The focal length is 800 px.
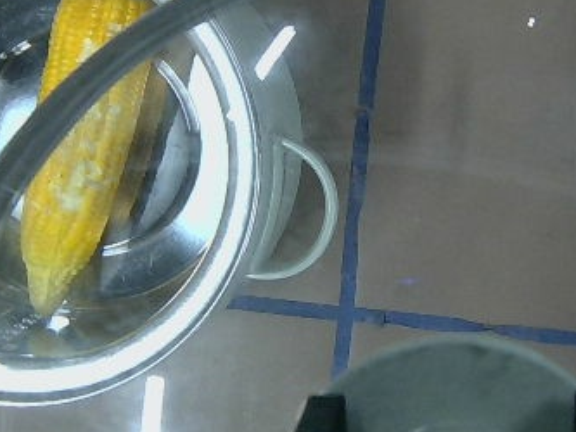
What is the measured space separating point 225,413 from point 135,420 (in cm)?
5.6

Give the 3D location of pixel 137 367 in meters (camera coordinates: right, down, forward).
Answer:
(-0.074, 0.075, 0.425)

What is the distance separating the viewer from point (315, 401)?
157mm

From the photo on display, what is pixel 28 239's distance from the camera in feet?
1.498

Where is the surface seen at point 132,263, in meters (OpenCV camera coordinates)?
(-0.090, 0.027, 0.494)

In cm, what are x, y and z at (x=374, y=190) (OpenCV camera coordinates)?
(5.4, -1.6, 50.7)

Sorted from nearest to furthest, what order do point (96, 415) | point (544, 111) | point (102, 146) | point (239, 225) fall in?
1. point (239, 225)
2. point (102, 146)
3. point (544, 111)
4. point (96, 415)

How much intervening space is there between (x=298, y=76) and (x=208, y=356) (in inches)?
7.49

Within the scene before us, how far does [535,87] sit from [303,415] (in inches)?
14.85

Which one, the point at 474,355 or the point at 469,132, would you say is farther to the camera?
the point at 469,132

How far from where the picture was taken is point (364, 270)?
1.696 feet

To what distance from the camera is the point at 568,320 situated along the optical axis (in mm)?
503

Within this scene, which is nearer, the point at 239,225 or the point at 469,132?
the point at 239,225

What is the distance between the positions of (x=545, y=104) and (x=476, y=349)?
1.181ft

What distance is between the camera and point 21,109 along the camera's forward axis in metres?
0.493

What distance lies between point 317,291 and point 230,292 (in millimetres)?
134

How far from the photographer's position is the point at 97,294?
482 millimetres

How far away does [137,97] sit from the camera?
45.4cm

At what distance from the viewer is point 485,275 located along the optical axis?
1.659ft

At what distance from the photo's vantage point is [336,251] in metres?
0.518

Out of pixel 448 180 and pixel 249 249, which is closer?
pixel 249 249

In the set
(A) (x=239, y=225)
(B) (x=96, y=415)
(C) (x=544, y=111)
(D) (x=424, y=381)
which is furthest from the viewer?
(B) (x=96, y=415)

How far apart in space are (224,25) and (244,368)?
0.250 meters
